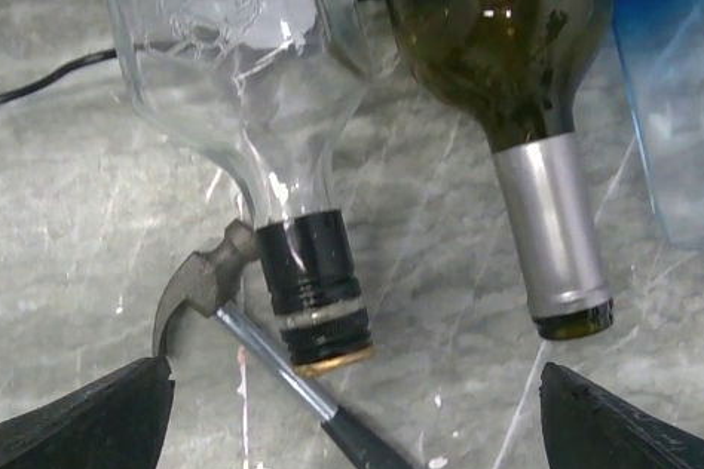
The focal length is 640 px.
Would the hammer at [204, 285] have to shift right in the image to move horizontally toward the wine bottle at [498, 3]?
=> yes
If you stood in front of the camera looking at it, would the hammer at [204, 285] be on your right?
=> yes
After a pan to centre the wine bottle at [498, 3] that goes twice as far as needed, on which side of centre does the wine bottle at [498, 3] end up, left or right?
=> left
